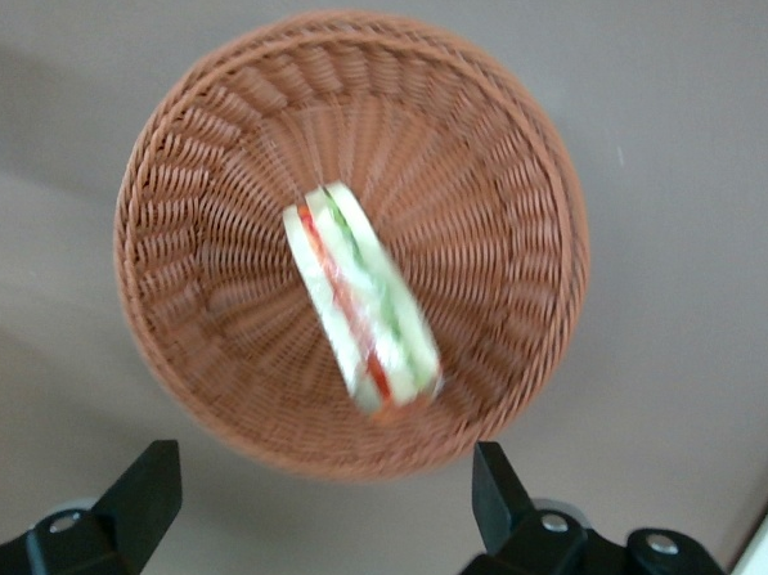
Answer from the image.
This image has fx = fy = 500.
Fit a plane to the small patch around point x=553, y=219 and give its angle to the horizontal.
66°

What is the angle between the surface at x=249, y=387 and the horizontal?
53°

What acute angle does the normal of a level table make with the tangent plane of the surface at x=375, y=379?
65°

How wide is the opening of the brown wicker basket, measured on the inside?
27.4 centimetres

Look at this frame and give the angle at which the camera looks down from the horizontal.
77°

